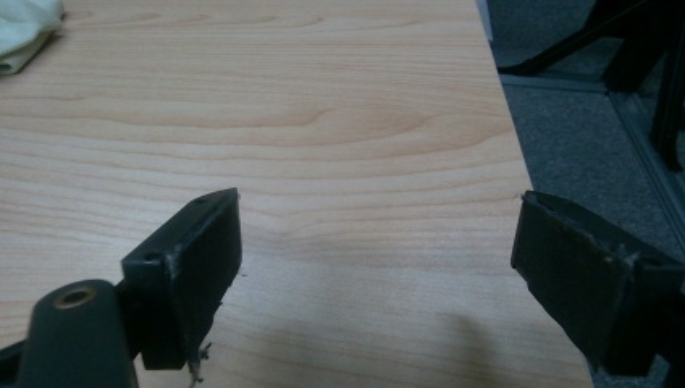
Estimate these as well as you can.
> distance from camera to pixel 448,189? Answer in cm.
15cm
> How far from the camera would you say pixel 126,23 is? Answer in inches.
10in
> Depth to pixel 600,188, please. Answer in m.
0.90m
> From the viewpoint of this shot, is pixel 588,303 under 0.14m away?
yes
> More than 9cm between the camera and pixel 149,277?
no
